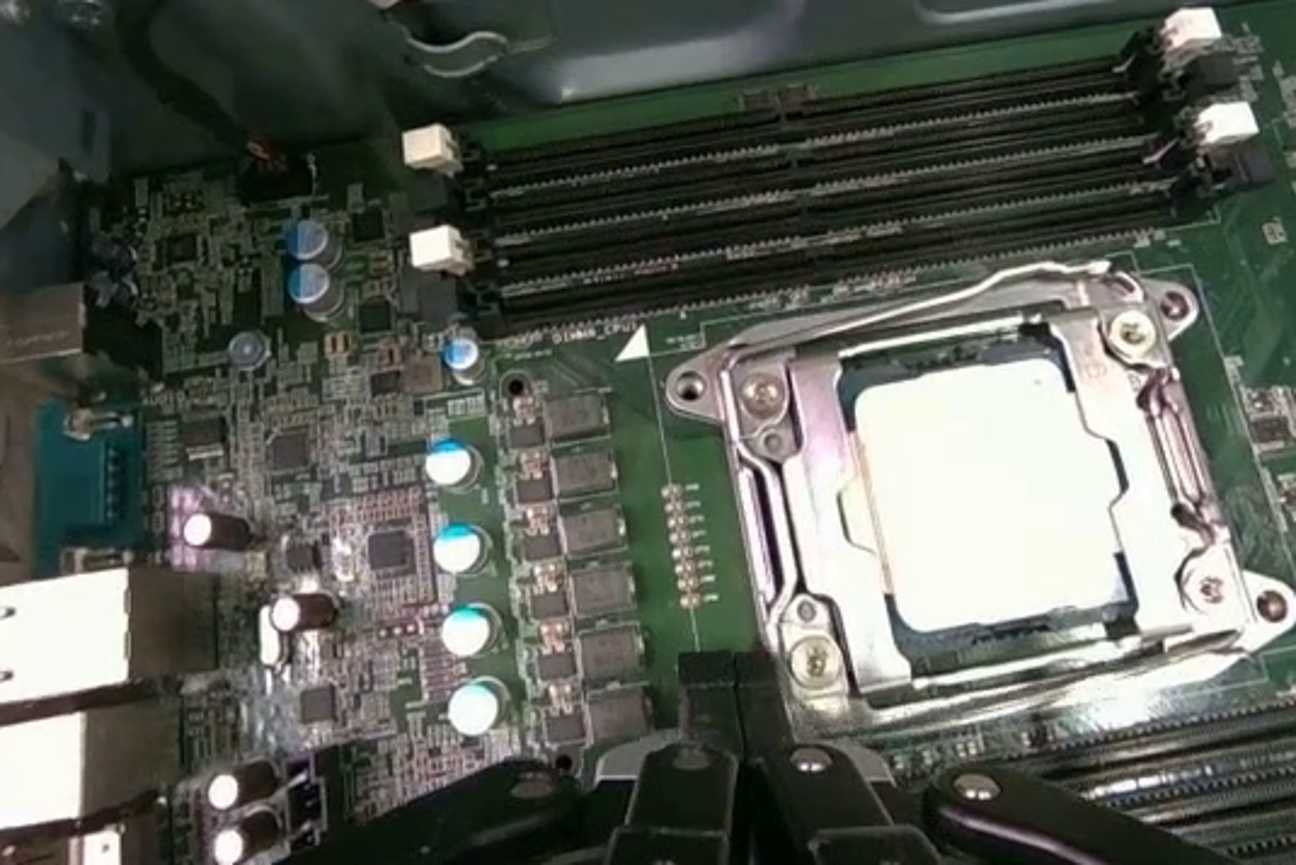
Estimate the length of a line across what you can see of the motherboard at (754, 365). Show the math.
Real span ≈ 12.2 cm
Edges: (713, 87), (809, 727)
Span in the image = √((809 - 713)² + (727 - 87)²) = 647 px
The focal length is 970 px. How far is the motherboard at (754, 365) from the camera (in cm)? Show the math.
Depth = focal length · real span / span in the image = 970 · 12.2 / 647 = 18.3 cm
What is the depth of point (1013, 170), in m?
0.189
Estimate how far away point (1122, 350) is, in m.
0.175
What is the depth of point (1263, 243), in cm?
18.8
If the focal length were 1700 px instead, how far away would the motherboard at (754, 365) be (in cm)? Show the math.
Depth = focal length · real span / span in the image = 1700 · 12.2 / 647 = 32.1 cm
